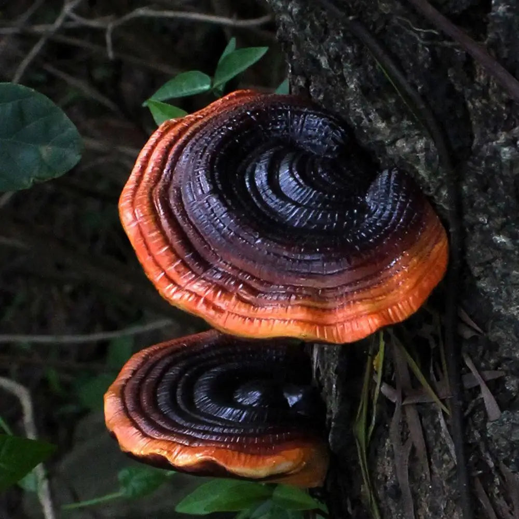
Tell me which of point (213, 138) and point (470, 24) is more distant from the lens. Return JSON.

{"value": "point (213, 138)"}

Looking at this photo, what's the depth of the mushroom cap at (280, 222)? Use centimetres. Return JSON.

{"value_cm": 42.9}

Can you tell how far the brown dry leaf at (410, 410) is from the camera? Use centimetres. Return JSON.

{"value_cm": 46.9}

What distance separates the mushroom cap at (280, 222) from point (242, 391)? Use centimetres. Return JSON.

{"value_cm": 13.2}

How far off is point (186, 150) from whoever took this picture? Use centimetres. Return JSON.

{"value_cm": 46.1}

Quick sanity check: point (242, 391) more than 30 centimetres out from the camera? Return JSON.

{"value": true}

